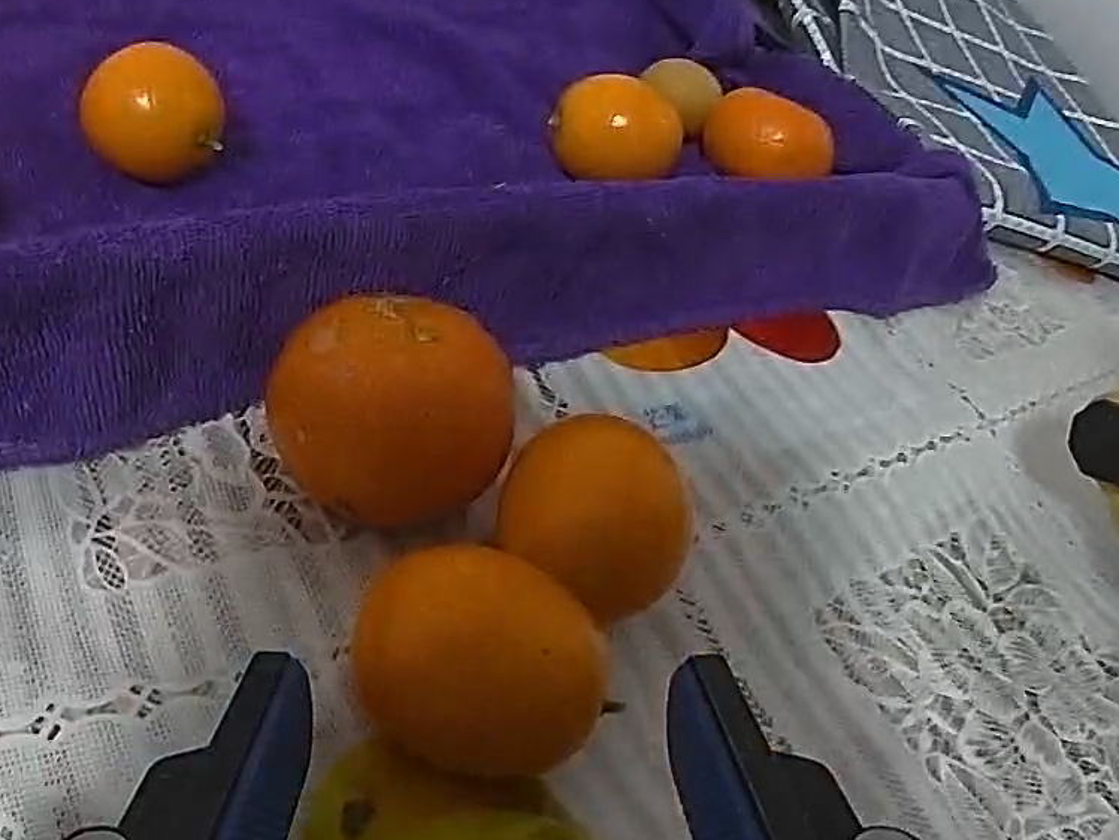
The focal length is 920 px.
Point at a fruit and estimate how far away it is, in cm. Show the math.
Position in the image: (392, 393)
Endpoints: (266, 411), (514, 411)
Span in pixels = 514 - 266 = 248 px
Actual span: about 3.9 cm
Depth = focal length * actual span / span in pixels = 920 * 3.9 / 248 = 14.5 cm
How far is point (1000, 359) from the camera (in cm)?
25.6
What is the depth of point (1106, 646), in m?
0.182
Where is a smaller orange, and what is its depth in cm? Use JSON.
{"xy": [150, 103], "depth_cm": 17.7}
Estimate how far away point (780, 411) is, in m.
0.208
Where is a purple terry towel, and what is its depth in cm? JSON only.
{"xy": [392, 50], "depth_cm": 26.6}
